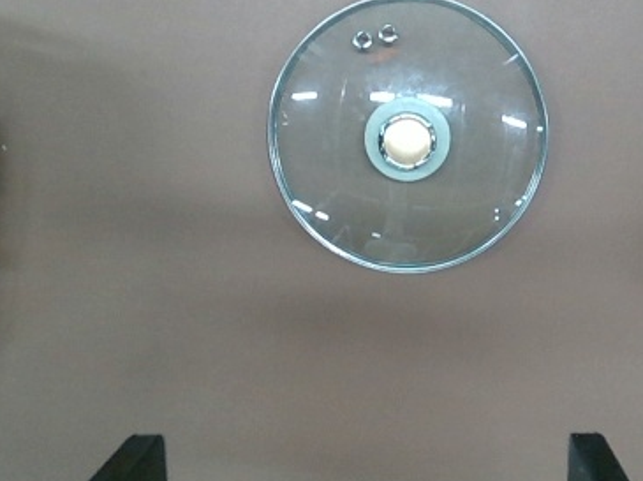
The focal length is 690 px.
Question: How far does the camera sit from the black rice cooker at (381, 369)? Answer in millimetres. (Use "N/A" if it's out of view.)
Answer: N/A

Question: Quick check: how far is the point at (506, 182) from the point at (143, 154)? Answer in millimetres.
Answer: 316

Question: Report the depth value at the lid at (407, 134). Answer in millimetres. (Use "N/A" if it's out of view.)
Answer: 565

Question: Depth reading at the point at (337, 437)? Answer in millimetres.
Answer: 648

